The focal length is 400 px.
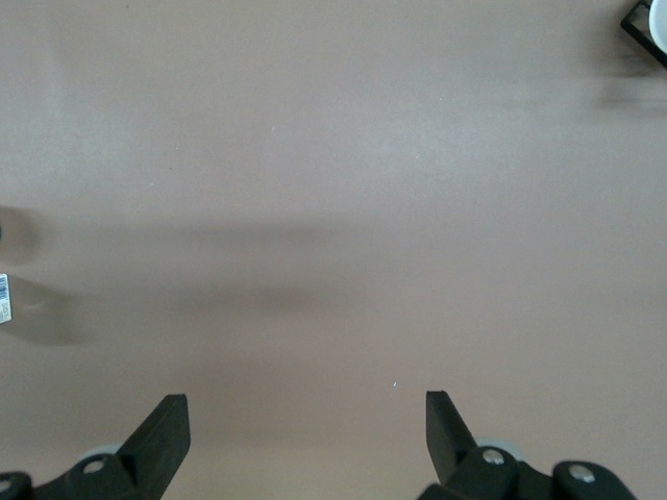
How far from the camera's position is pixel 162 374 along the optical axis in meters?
0.615

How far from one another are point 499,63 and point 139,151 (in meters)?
0.494

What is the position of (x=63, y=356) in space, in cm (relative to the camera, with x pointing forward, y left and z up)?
(61.9, 42.3, -16.3)

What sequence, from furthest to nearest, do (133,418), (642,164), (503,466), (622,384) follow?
(133,418) → (622,384) → (642,164) → (503,466)

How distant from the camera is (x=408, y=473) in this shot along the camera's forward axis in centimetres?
62.1

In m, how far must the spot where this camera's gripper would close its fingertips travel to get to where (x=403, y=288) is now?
0.419

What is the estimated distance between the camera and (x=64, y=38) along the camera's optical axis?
534 mm

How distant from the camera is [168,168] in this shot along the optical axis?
1.829 feet

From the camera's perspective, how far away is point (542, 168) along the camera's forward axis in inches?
20.85

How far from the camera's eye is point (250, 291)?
58.3cm

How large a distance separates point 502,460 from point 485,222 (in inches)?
18.97

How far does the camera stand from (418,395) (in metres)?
0.597

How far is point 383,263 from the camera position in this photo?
56.5cm

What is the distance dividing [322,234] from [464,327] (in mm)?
241

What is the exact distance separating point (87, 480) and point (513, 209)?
54.7 centimetres

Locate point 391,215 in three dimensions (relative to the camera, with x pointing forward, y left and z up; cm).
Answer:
(55.2, -7.5, 5.0)

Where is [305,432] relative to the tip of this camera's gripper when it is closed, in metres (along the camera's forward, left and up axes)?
(0.455, 0.036, -0.220)

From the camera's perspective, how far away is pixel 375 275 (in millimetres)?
568

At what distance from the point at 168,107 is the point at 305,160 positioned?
7.87 inches

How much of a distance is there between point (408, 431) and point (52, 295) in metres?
0.575

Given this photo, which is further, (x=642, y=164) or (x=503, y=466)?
(x=642, y=164)

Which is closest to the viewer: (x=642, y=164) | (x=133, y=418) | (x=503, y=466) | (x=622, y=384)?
(x=503, y=466)

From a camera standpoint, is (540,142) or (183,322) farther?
(183,322)

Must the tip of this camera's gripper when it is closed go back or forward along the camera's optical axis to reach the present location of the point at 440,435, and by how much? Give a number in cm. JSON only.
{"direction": "back", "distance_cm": 3.5}

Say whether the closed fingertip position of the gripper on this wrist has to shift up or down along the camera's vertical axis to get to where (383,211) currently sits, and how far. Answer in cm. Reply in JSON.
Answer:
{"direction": "up", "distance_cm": 11.4}

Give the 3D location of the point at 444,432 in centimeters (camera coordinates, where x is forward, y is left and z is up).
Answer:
(12.1, -3.3, -5.5)

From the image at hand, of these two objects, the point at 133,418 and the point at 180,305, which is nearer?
the point at 180,305
